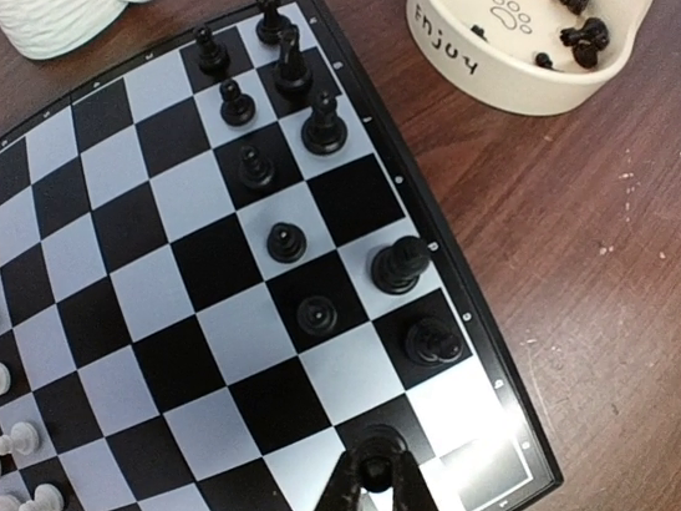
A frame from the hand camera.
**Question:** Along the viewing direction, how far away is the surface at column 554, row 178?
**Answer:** Around 7.6 inches.

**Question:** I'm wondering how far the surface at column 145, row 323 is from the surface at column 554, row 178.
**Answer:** Around 8.1 inches.

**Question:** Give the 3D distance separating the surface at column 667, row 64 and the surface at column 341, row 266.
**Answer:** About 10.6 inches, straight-line.

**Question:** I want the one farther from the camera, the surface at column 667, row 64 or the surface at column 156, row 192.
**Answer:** It would be the surface at column 667, row 64.

